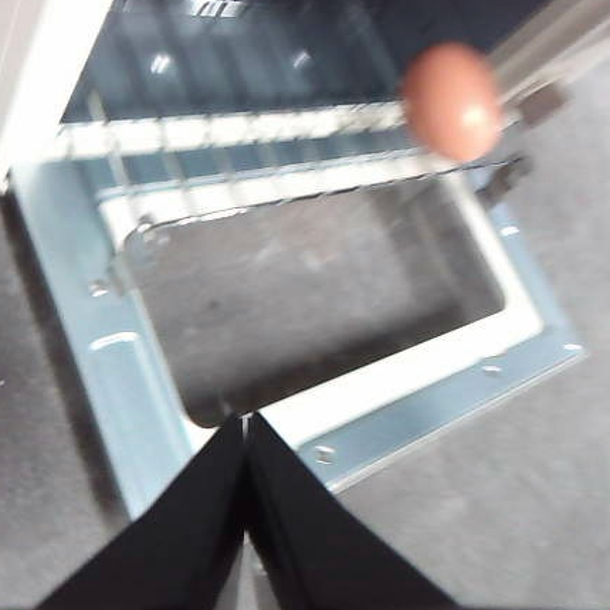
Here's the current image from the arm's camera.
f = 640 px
Operator: sideways + vertical offset from gripper axis to the egg
(in metres) Digits only. Positive means right and down.
Robot: (0.103, -0.038)
Operator: how much further does the gripper need to advance to be level with the egg
(in metres) Digits only.
Robot: 0.233
